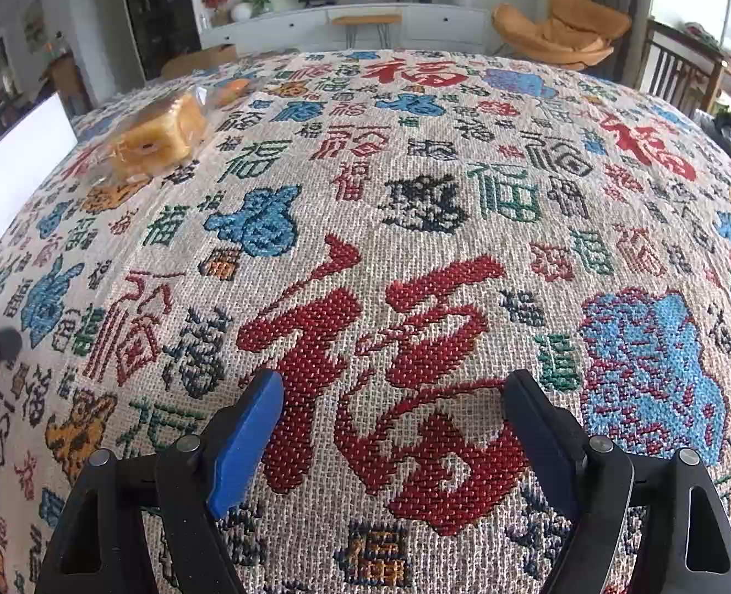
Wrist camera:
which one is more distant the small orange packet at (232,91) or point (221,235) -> small orange packet at (232,91)
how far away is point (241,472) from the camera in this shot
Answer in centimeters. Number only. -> 7.3
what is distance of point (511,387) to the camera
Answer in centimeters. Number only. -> 9.9
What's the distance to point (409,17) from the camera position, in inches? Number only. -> 73.8
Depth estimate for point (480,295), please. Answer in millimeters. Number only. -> 139
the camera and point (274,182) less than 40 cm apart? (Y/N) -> Y
